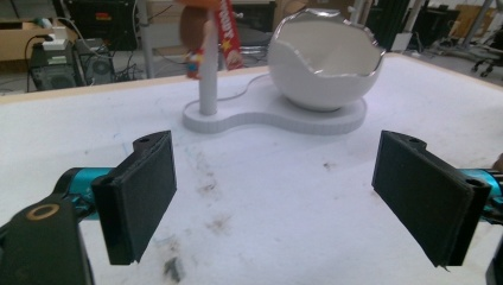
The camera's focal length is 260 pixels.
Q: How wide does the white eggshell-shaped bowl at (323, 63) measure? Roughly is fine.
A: 13 cm
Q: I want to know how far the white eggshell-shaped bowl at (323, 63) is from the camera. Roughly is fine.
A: 37 cm
